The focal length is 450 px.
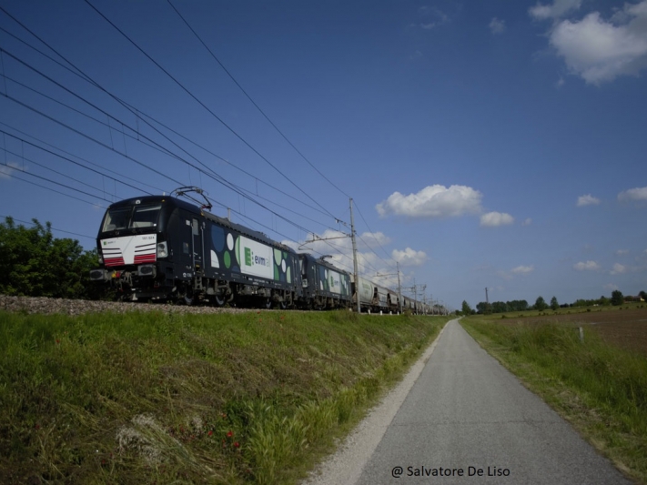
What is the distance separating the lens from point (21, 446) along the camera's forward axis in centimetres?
431

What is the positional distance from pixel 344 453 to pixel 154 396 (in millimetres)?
2707

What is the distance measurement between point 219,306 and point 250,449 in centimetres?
1374

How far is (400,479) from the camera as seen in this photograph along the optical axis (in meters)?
4.95

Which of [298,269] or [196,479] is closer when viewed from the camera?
[196,479]

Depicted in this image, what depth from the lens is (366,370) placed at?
13.5m

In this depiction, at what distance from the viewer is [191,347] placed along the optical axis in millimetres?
8521

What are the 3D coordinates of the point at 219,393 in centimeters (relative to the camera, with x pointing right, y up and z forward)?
(-164, -239, 709)

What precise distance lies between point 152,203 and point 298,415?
1040cm

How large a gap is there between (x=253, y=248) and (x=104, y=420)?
17.1 meters

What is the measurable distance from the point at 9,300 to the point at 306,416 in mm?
6893

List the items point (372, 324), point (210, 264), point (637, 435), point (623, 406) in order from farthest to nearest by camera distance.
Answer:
point (372, 324)
point (210, 264)
point (623, 406)
point (637, 435)

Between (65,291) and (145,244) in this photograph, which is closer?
(145,244)

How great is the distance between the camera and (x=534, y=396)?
959cm

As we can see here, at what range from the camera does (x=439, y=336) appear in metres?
41.6

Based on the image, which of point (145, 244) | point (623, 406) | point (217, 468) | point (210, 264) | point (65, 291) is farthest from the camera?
point (65, 291)

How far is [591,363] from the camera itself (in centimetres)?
1227

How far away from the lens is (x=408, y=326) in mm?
36123

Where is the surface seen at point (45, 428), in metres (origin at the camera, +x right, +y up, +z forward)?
(-2.83, -1.89, 4.61)

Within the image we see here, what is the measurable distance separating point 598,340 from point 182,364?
14145 mm

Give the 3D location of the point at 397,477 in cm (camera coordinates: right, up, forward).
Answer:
(84, -266, 504)

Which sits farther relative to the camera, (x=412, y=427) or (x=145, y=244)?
(x=145, y=244)

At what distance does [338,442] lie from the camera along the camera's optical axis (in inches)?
261
